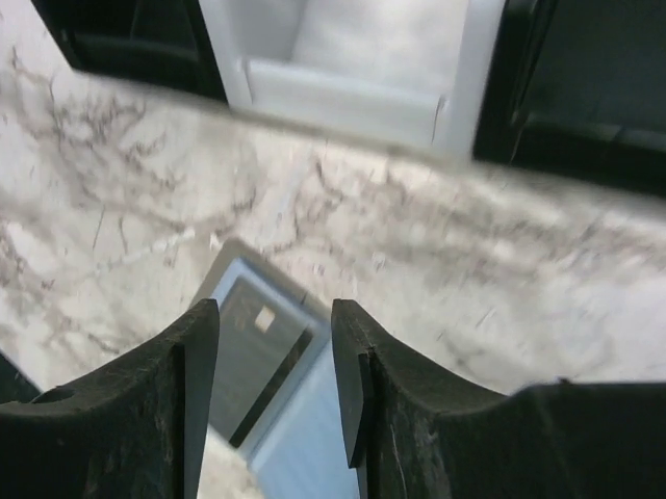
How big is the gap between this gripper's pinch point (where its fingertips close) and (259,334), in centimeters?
10.0

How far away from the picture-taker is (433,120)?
0.612 ft

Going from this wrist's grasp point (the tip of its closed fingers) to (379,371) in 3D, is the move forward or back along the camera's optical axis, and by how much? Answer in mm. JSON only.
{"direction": "back", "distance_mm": 60}

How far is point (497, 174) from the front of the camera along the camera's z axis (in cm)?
21.5

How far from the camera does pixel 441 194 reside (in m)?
0.22

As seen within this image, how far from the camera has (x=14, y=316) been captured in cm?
33.4

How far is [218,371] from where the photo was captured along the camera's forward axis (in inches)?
9.91

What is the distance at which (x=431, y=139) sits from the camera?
0.636 ft

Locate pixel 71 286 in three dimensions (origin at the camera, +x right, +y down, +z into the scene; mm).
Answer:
(-190, 27, 311)

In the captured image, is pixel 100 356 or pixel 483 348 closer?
pixel 483 348

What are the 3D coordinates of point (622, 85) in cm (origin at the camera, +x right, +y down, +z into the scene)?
(9.9, -5.6, 16.2)

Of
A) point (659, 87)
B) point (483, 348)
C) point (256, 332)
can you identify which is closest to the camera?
point (659, 87)

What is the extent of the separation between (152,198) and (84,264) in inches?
3.02

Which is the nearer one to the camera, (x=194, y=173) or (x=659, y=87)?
(x=659, y=87)

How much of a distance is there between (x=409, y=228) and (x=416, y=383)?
153mm

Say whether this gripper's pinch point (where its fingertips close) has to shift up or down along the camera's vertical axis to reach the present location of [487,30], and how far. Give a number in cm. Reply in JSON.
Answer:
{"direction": "up", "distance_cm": 9.1}

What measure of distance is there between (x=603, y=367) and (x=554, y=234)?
0.199ft

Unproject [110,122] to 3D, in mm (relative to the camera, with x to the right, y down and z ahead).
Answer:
(-152, -87, 296)

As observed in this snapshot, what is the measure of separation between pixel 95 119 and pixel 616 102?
11.81 inches

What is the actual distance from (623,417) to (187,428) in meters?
0.09

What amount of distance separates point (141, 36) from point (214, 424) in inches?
9.74

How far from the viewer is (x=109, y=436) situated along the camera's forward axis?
0.194ft

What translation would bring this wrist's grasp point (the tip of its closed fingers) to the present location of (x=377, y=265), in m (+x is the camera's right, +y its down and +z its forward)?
(0.041, -0.011, 0.087)

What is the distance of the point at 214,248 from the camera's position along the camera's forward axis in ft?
0.88

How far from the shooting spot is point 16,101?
0.33m

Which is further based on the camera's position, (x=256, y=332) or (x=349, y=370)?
(x=256, y=332)

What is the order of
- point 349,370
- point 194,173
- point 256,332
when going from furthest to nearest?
point 194,173
point 256,332
point 349,370
